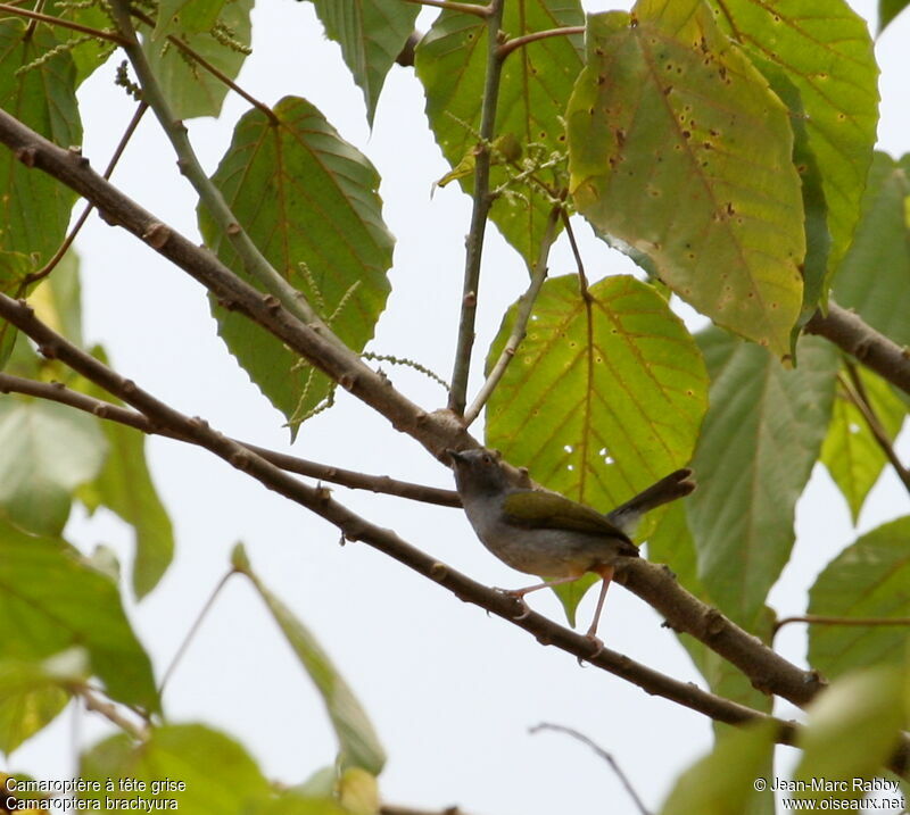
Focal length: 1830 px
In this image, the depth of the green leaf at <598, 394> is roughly 25 in.
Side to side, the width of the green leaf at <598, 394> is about 3 in.
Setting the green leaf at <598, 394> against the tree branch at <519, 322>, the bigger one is the green leaf.
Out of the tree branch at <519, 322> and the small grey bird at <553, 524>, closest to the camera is the tree branch.
